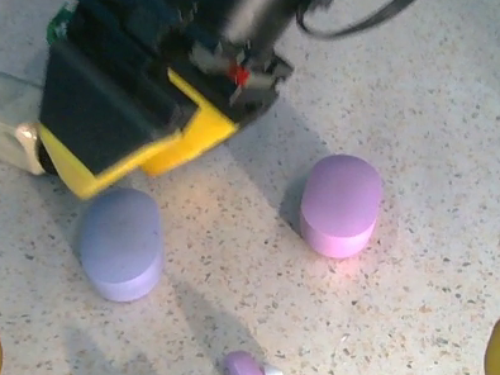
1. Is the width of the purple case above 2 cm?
yes
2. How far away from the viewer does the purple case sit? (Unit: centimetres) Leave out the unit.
25.7
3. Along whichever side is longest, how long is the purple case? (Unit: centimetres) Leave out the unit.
5.8
